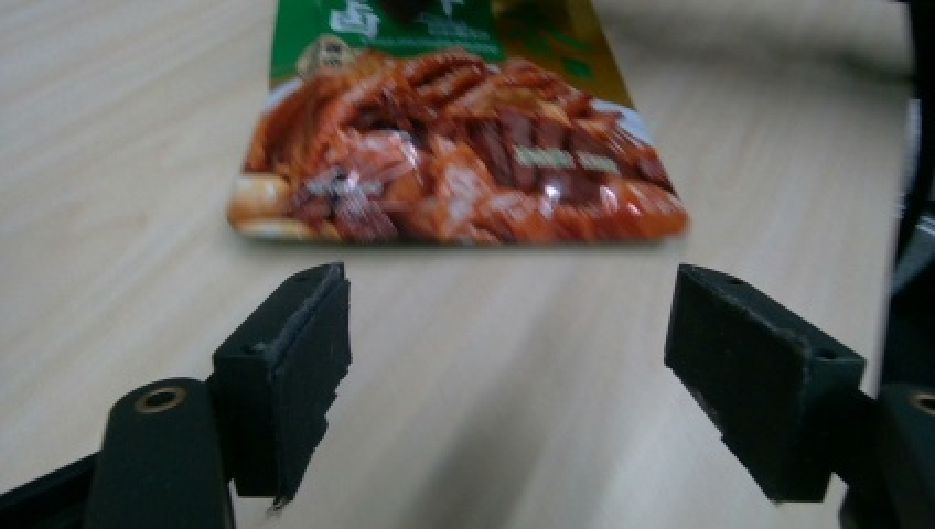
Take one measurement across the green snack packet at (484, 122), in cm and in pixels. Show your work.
Actual span: about 15.3 cm
Edges: (261, 122), (640, 122)
Apparent span = 640 - 261 = 379 px
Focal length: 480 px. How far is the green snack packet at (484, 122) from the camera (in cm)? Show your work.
Depth = focal length * actual span / apparent span = 480 * 15.3 / 379 = 19.4 cm
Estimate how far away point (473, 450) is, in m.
0.133
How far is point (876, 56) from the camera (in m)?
0.268
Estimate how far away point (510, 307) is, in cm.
15.8
